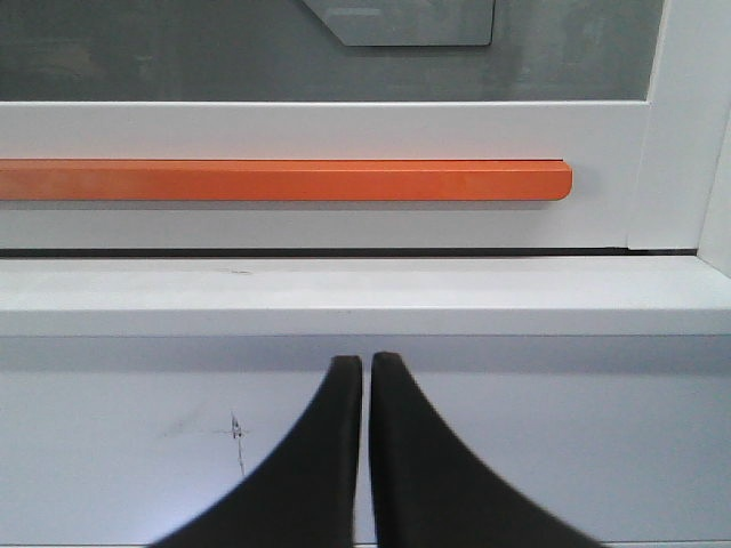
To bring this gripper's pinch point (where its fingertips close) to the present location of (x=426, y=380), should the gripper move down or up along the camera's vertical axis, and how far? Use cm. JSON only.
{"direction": "down", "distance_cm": 5.8}

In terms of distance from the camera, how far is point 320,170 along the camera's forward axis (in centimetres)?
37.0

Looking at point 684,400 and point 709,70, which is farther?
point 684,400

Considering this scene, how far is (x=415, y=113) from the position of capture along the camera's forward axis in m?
0.376

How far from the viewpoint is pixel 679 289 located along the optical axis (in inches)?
14.90

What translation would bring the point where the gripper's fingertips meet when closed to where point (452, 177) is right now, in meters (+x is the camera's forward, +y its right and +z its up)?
(0.253, 0.055, 0.081)

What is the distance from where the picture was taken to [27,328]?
1.181 feet

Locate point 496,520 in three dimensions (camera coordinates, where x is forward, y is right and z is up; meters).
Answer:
(0.063, 0.014, -0.029)

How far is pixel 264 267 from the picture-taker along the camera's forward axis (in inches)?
15.50

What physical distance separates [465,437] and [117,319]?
25.3 cm

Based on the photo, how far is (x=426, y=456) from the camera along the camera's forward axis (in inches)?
3.10

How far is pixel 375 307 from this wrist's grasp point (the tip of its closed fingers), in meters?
0.244

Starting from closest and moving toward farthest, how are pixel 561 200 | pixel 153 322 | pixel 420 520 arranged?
pixel 420 520
pixel 153 322
pixel 561 200

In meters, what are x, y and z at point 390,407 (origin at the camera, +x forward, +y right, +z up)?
(0.093, 0.003, -0.025)

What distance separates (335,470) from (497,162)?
1.100 ft

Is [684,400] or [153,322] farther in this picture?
[684,400]

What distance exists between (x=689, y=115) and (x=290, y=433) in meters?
0.382

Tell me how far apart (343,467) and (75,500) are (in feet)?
1.442

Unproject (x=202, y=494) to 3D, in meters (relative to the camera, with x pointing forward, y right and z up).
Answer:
(0.428, -0.126, -0.181)

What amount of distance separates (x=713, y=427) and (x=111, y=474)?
439mm

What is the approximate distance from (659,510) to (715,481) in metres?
0.047

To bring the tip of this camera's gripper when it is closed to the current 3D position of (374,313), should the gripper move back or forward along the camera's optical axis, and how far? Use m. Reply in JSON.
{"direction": "forward", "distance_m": 0.246}

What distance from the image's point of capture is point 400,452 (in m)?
0.080

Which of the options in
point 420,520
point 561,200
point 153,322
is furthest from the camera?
point 561,200

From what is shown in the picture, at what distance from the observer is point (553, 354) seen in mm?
390

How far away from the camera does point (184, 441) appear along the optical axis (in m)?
0.408

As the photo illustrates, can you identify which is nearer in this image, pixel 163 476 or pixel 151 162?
pixel 151 162
